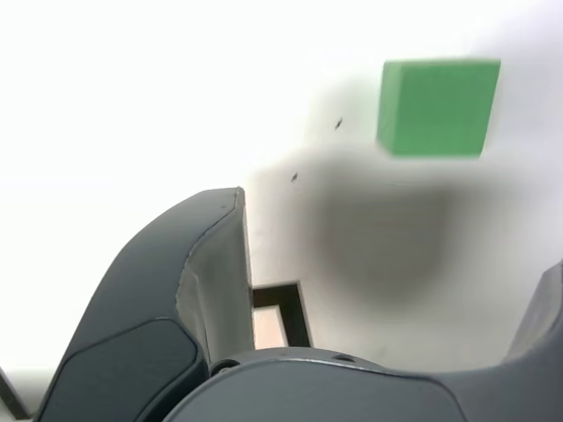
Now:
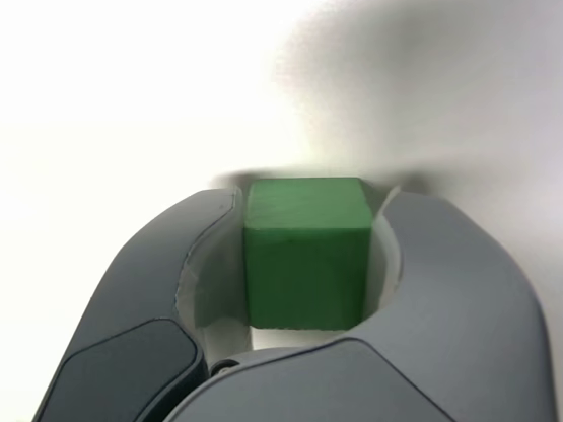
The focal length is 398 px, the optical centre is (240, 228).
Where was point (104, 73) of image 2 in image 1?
out of view
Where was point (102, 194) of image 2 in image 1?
[260, 70]
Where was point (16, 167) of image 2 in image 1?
[194, 46]
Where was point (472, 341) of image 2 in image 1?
out of view
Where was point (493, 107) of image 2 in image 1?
out of view
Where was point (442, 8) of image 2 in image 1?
out of view
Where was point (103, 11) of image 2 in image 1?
out of view
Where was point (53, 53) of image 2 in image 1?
out of view
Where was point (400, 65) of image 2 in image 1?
out of view
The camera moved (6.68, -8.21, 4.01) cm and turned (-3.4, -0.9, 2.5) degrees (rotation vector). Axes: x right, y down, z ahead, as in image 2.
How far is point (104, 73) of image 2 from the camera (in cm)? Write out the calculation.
In image 1: out of view, so can't triangulate
Estimated depth ~ 14.0 cm
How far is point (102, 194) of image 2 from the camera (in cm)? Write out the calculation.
In image 1: (260, 70)
Lens distortion: small
Without the rotation = (260, 70) rotated by (3.4, 0.9, -2.5) degrees = (259, 41)
Disparity in x = 259 - 102 = 157 px
Pixels from centre = 259 - 240 = 19 px
Depth = (focal length * move right - pixels from centre * move ahead) / disparity = (398 * 6.68 - 19 * 4.01) / 157 = (2658.64 - 76.19) / 157 = 2582.45 / 157 = 16.4 cm
